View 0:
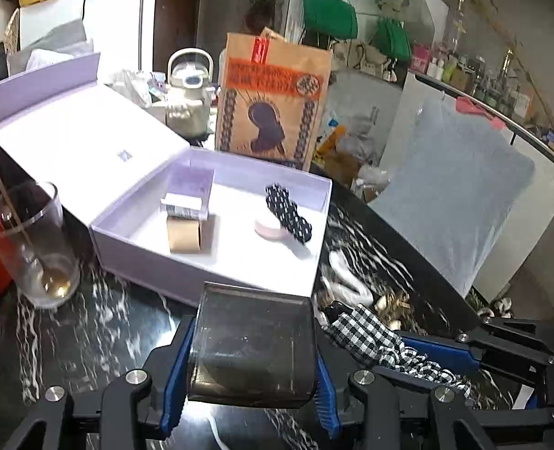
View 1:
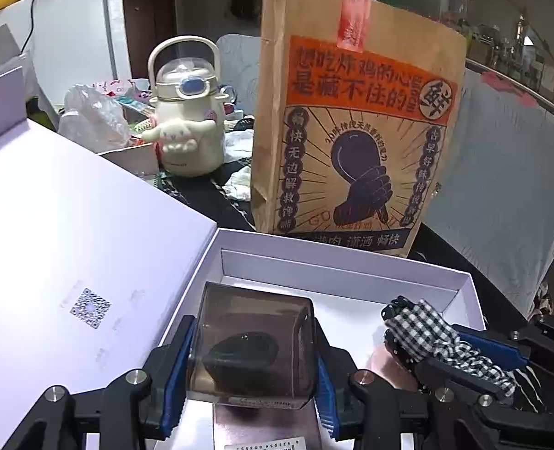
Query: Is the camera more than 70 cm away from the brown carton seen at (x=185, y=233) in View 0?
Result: no
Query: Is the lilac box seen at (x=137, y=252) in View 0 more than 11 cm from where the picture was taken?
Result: yes
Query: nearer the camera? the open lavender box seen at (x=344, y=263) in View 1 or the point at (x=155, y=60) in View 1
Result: open lavender box seen at (x=344, y=263) in View 1
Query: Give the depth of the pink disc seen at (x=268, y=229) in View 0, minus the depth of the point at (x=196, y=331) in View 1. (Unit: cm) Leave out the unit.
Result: 25.5
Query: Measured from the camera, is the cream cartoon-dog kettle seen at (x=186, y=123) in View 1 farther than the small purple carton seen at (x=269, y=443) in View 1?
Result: yes
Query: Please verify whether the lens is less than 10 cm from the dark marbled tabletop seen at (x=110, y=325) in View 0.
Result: no
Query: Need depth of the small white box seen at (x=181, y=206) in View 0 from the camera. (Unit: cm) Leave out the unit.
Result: 27.3
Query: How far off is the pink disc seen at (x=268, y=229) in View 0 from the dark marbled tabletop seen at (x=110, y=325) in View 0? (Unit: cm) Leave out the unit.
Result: 20.9
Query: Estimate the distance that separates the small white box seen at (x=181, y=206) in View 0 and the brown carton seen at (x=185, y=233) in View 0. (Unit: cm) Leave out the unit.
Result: 3.3
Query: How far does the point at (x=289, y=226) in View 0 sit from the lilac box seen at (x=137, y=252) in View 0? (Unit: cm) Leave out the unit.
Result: 17.0
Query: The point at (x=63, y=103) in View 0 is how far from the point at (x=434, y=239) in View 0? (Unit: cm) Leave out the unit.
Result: 95.7
